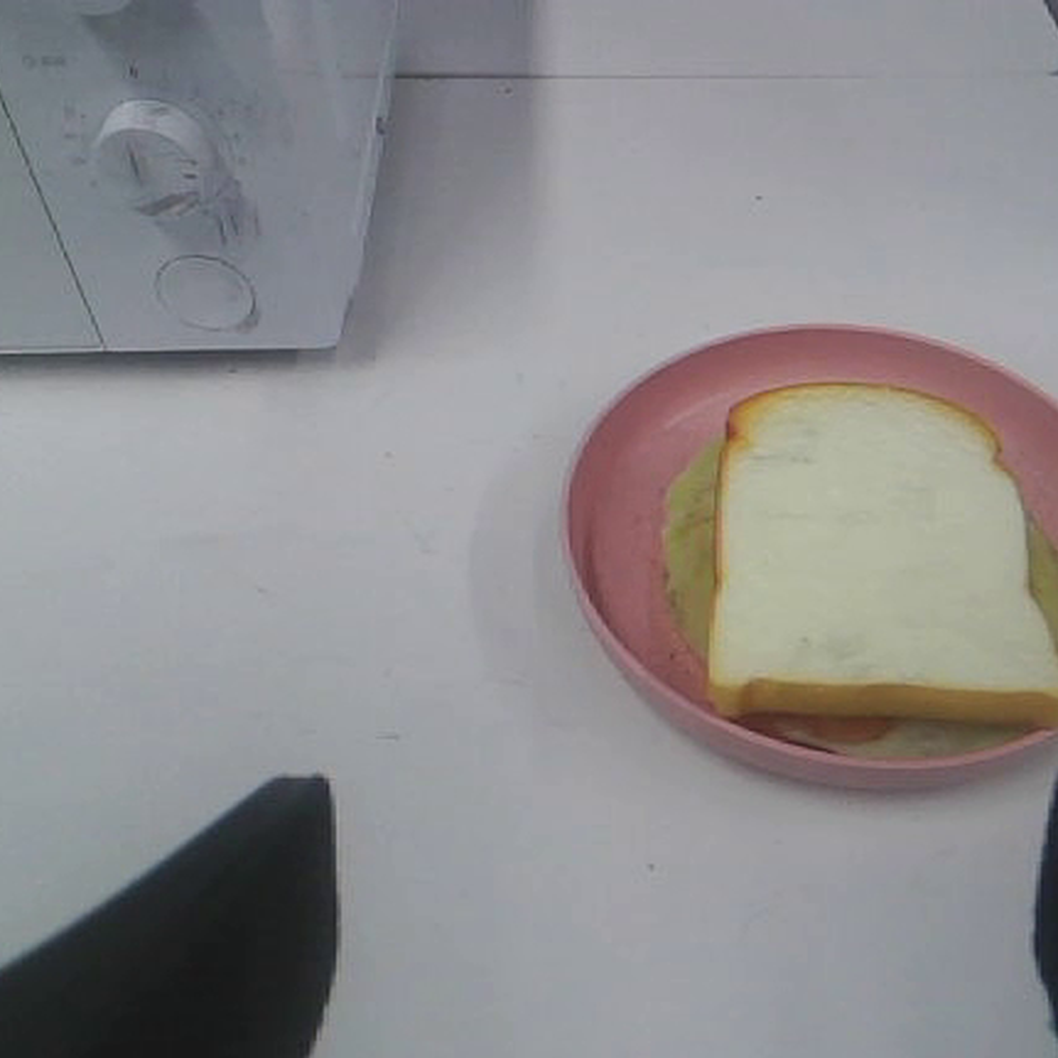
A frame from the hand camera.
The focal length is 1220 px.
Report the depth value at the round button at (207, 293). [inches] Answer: Approx. 18.9 inches
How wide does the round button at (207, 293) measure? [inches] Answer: Approx. 1.4 inches
